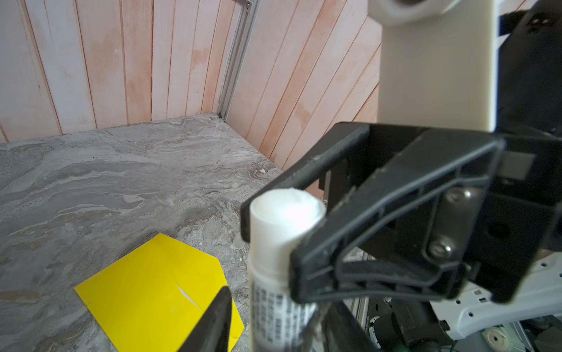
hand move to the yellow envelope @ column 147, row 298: Left: 192 millimeters, down: 196 millimeters and forward: 135 millimeters.
